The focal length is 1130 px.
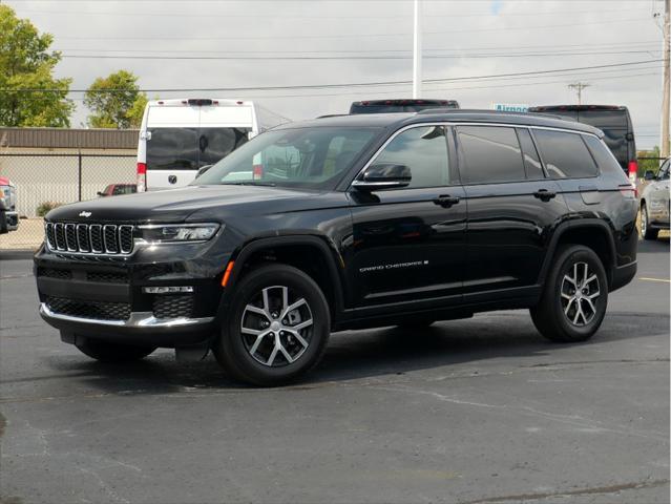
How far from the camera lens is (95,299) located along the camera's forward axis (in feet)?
23.4

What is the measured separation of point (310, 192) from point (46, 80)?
187ft

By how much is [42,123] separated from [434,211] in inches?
2302

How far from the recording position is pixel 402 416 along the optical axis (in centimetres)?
641

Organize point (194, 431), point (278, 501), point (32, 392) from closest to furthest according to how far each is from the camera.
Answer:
point (278, 501) → point (194, 431) → point (32, 392)

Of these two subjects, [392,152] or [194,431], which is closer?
[194,431]

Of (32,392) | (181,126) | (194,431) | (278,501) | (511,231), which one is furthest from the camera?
(181,126)

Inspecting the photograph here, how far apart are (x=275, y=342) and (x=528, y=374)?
5.95ft

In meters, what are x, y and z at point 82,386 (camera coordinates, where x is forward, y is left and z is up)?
(7.38, 1.65, -0.88)

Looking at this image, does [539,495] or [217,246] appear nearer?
[539,495]

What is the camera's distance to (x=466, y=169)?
8.45 metres

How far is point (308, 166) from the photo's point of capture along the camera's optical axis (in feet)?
26.3

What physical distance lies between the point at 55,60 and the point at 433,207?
58.2m

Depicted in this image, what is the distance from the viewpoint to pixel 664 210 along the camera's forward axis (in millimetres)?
22578

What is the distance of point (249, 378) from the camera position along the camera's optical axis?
717 centimetres

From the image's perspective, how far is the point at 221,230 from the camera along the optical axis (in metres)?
7.00

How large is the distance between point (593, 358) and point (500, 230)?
1189 mm

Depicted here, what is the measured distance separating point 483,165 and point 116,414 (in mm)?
3555

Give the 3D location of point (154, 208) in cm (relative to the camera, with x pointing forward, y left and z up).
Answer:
(698, 112, 27)

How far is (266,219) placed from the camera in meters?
7.20

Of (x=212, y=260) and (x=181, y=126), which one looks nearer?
(x=212, y=260)

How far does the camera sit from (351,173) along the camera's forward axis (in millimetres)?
7781

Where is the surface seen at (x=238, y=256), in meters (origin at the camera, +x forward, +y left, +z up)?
(7.05, 0.60, -0.03)
